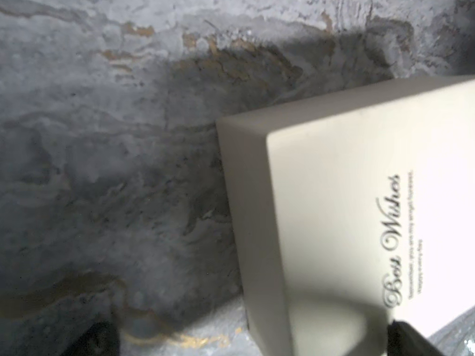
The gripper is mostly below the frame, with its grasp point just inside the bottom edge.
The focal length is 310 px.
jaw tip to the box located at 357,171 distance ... 5.8 cm.
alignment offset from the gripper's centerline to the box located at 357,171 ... Right 2.7 cm / up 5.0 cm.
